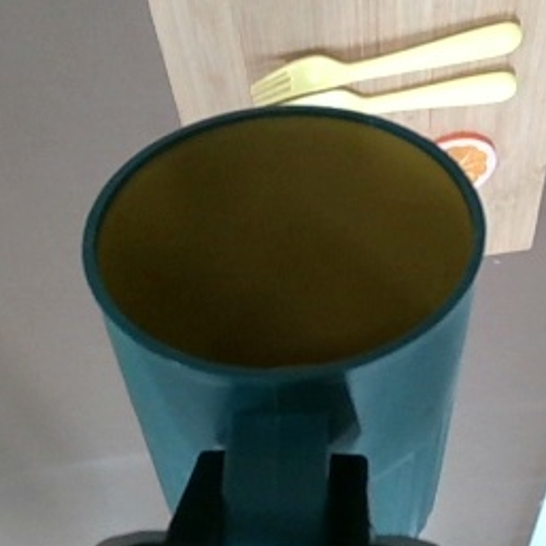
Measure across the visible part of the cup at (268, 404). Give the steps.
True span: about 6.9 cm
Endpoints: (149, 447), (464, 336)
Span in pixels = sqrt((464 - 149)^2 + (447 - 336)^2) = 334 px
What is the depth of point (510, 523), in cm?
116.0
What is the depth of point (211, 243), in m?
0.213
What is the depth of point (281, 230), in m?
0.216
